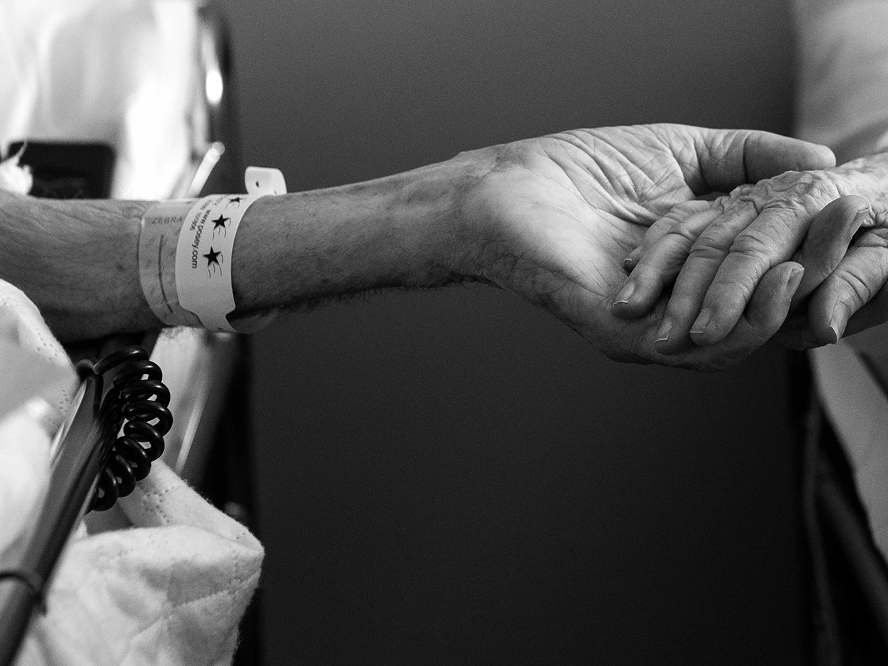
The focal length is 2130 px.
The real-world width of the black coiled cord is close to 28 mm.
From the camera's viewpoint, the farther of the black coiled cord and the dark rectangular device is the dark rectangular device.
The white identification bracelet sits 901 mm from the camera.
